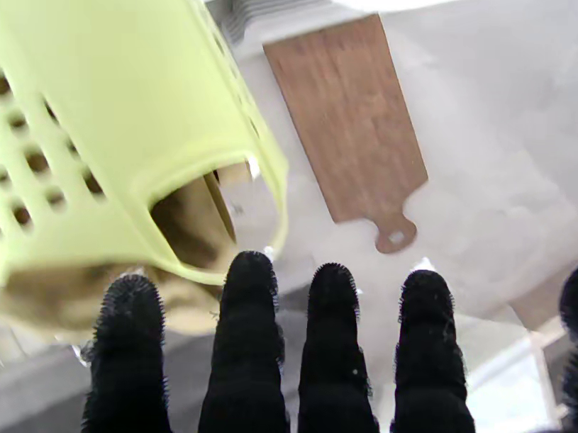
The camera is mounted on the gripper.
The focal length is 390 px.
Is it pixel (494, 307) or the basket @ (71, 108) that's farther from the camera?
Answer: pixel (494, 307)
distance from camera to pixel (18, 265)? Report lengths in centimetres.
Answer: approximately 19.5 centimetres
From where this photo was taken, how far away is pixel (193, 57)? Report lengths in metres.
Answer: approximately 0.206 metres
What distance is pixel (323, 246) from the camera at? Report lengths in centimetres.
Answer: approximately 50.1 centimetres
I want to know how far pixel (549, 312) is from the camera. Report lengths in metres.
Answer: approximately 0.597 metres
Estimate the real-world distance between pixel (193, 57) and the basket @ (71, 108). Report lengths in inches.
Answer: approximately 2.5 inches
